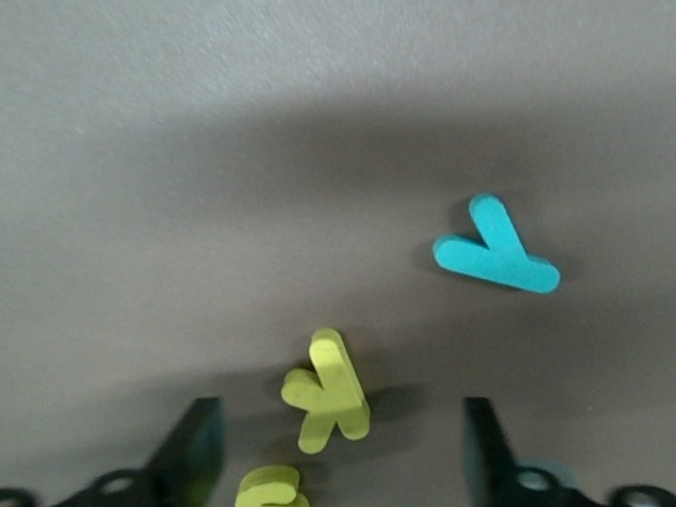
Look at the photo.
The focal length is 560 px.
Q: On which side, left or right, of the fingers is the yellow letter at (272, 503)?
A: left
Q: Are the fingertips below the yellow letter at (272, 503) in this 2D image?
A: no
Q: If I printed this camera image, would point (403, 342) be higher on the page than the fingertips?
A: yes
